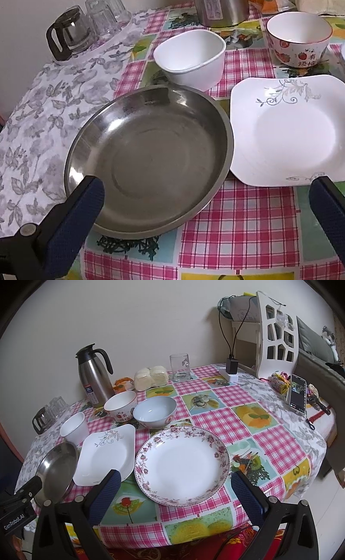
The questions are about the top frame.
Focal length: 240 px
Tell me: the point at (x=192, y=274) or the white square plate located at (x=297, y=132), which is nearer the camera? The point at (x=192, y=274).
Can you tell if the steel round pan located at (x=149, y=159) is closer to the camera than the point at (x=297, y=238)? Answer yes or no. No.
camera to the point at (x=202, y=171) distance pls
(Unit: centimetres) ~29.6cm.
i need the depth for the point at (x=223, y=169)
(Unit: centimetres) ~25.3cm.
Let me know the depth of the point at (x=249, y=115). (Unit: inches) ~12.2in.
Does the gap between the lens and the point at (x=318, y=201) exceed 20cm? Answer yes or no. No.
